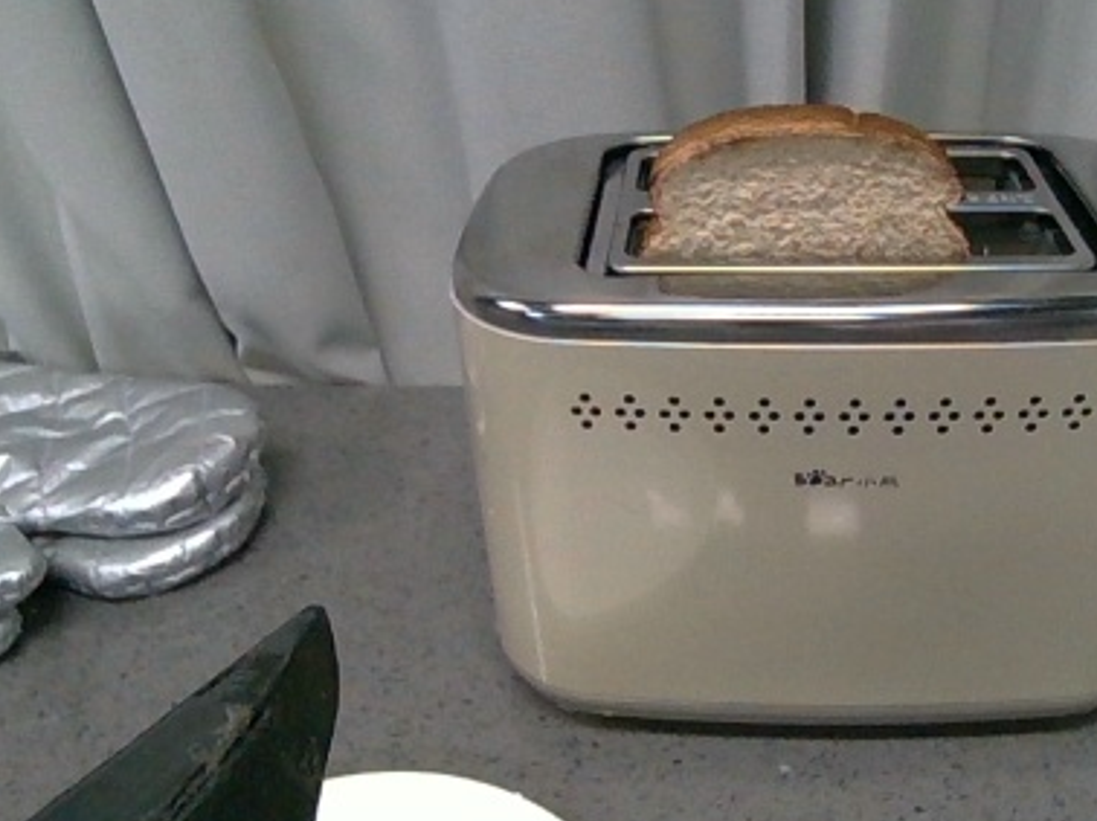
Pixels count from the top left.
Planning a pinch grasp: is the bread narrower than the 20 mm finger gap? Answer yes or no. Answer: No
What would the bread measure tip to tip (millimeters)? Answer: Approximately 95 mm
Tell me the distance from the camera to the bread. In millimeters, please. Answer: Approximately 348 mm
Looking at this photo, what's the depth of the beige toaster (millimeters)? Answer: Approximately 364 mm
